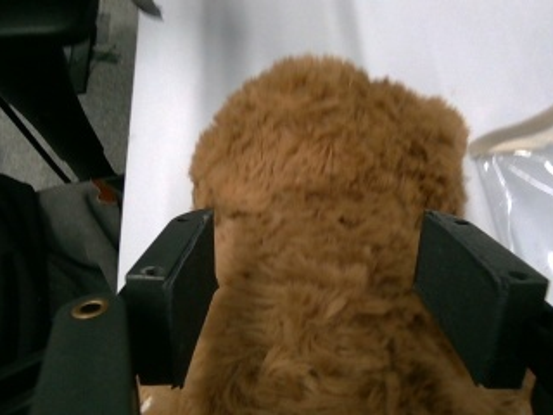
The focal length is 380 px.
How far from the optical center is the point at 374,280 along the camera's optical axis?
12.3 cm

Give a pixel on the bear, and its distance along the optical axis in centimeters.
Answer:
(320, 189), 13.5 centimeters

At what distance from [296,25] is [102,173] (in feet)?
1.212

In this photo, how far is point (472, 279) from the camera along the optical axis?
0.075 m

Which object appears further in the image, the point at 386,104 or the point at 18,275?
the point at 18,275

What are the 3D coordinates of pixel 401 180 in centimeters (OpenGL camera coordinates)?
(4.7, 1.0, -14.1)

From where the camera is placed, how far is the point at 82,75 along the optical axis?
3.904ft

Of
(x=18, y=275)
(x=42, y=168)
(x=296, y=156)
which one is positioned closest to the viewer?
(x=296, y=156)

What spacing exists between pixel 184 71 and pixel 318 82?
20.2 cm

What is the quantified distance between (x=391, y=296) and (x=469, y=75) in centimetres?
23.7

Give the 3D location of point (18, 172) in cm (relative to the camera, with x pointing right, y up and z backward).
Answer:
(-76.0, 10.5, -110.4)

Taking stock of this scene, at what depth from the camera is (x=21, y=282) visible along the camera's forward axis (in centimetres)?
30.6

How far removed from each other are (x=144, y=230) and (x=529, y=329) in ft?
0.804

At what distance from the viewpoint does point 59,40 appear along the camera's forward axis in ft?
1.058

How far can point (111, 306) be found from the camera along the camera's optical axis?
6.5 centimetres

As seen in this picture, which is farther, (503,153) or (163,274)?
(503,153)

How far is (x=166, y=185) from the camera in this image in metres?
0.279

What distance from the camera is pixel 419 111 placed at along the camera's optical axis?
0.525ft
